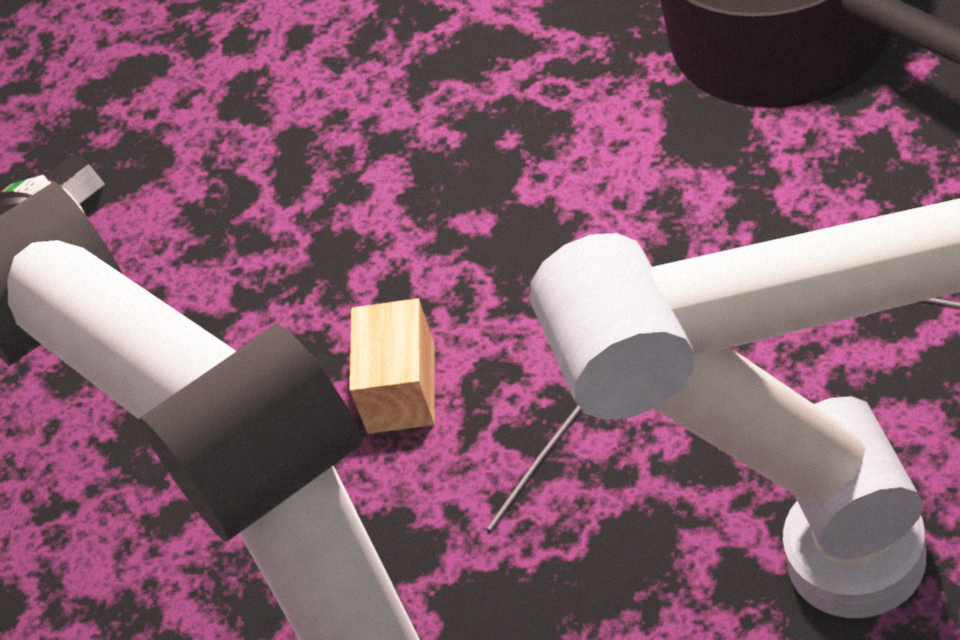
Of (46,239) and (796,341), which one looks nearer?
(46,239)

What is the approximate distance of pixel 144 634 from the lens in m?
1.43

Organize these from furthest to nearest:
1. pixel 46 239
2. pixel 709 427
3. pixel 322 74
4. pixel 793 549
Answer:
pixel 322 74 > pixel 793 549 > pixel 709 427 > pixel 46 239

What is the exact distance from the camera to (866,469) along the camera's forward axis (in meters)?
1.25

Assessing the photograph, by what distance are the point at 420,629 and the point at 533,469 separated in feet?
0.43

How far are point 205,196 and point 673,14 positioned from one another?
371 mm

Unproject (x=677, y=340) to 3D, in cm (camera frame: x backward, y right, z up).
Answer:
(-108.8, 9.6, -1.0)

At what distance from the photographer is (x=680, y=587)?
137.1cm

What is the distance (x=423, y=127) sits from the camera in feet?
5.43

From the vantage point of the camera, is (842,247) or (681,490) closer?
(842,247)

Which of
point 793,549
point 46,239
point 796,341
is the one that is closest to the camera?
point 46,239

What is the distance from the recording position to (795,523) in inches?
52.85

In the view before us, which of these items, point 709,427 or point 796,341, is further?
point 796,341

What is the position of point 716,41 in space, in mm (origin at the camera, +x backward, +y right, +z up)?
(-1562, 166, 195)

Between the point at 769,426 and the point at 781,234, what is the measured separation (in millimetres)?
363

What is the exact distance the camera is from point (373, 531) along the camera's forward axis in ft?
4.73

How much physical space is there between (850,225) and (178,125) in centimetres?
69.3

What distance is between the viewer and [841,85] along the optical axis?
1.59 metres

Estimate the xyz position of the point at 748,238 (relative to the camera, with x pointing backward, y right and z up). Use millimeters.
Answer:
(-1530, 185, 56)

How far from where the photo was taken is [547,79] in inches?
65.41

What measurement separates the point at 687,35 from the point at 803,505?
1.435 feet

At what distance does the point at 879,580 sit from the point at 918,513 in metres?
0.06

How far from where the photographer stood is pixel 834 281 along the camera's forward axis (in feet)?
3.75
